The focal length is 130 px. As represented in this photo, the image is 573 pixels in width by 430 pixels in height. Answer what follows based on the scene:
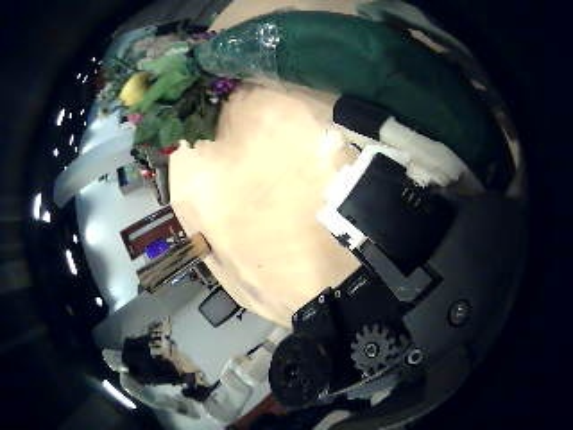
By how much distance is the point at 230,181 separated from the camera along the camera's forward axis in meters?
0.241

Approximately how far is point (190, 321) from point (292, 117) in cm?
267.4

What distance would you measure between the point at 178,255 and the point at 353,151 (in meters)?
0.542

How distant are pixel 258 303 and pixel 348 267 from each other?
441mm

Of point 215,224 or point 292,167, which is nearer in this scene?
point 292,167

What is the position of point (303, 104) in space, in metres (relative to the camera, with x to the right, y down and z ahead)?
(0.022, -0.111, 0.118)

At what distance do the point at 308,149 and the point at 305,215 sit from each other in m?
0.081

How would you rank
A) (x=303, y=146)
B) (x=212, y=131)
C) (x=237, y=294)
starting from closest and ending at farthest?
1. (x=303, y=146)
2. (x=212, y=131)
3. (x=237, y=294)

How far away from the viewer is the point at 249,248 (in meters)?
0.296

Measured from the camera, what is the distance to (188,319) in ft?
4.821

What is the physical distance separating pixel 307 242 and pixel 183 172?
1.471 feet

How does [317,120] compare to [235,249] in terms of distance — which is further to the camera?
[235,249]

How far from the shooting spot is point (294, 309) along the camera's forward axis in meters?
0.306

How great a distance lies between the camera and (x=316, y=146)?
5.13 inches

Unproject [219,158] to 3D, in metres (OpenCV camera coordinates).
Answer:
(-0.120, -0.101, 0.234)

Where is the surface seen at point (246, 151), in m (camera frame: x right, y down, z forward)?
(-0.054, -0.090, 0.188)

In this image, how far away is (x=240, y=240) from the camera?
307 mm

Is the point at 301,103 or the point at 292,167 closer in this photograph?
the point at 301,103

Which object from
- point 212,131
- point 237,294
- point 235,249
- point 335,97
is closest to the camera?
point 335,97

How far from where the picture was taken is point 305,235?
0.187 metres

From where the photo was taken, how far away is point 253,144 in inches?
6.91

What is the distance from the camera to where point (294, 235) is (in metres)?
0.200

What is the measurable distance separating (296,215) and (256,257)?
165 mm
